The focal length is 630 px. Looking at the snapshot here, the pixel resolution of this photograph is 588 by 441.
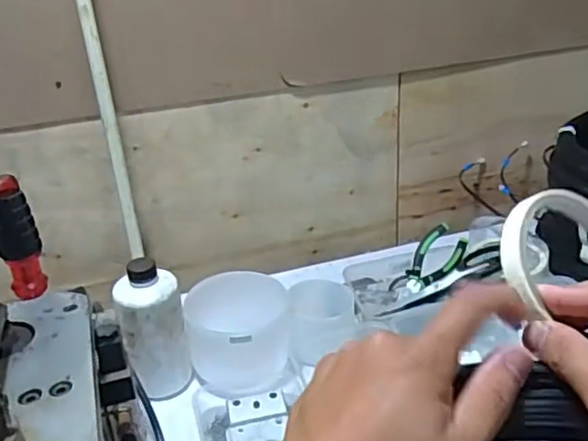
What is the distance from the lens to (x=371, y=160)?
1.064 meters

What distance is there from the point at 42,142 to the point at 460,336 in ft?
2.441

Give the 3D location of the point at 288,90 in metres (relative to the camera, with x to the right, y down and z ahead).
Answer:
(-0.009, -0.199, 0.959)

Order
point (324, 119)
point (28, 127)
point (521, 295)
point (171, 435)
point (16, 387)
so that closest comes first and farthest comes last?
point (521, 295)
point (16, 387)
point (171, 435)
point (28, 127)
point (324, 119)

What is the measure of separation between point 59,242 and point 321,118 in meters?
0.446

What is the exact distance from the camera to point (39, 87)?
2.794ft

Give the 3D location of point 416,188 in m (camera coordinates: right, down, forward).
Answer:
(0.217, -0.056, 1.118)

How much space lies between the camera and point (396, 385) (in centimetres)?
29.4

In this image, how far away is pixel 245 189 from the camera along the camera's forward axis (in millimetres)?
1016

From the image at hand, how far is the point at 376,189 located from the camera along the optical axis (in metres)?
1.093

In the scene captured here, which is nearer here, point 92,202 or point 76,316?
point 76,316

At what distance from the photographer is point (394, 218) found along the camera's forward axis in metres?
1.126

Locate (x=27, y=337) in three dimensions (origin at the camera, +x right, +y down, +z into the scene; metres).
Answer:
(-0.206, 0.091, 0.489)

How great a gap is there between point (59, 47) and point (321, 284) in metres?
0.467

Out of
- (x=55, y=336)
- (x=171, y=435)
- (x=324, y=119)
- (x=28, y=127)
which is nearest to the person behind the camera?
(x=55, y=336)

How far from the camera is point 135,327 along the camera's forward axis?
678 mm

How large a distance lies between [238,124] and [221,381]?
415 mm

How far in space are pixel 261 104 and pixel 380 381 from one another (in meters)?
0.713

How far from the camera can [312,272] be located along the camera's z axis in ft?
3.071

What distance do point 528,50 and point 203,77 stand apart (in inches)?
22.39

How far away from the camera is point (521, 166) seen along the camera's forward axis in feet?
3.795

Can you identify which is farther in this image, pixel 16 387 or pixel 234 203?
pixel 234 203

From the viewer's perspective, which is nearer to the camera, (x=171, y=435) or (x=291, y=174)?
(x=171, y=435)
